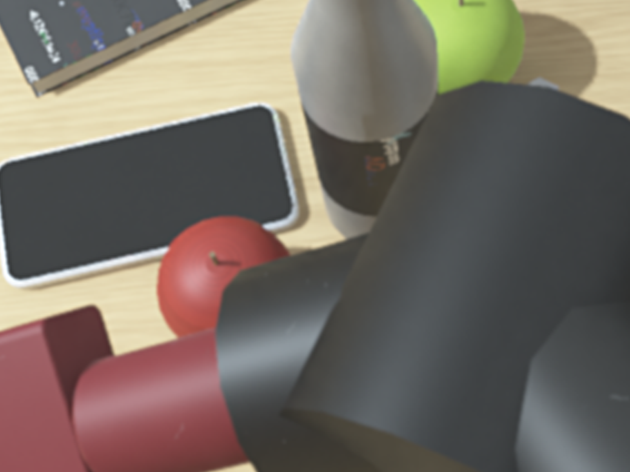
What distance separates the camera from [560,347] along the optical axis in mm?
268

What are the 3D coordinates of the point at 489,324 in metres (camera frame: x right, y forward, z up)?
(0.041, 0.271, -0.021)

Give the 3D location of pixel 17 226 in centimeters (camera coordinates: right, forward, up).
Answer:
(-15.2, 61.1, 0.5)

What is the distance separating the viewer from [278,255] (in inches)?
21.39

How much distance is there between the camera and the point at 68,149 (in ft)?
2.052

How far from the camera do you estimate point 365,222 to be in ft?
1.853

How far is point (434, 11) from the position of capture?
1.893 feet

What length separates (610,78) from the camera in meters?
0.618

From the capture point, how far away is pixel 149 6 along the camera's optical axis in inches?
25.52

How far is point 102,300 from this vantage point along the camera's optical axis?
1.962 ft

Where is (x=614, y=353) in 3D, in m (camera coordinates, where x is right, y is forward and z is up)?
(0.069, 0.264, -0.027)

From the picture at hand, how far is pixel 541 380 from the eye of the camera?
265 millimetres
